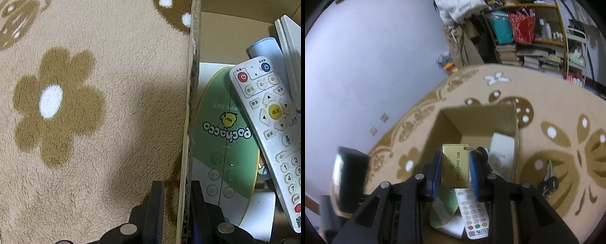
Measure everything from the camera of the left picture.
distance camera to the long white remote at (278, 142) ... 0.135 m
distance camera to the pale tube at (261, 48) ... 0.170 m
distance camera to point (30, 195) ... 0.185 m
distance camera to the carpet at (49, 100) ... 0.205 m
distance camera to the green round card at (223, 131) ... 0.155 m
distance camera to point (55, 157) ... 0.191 m
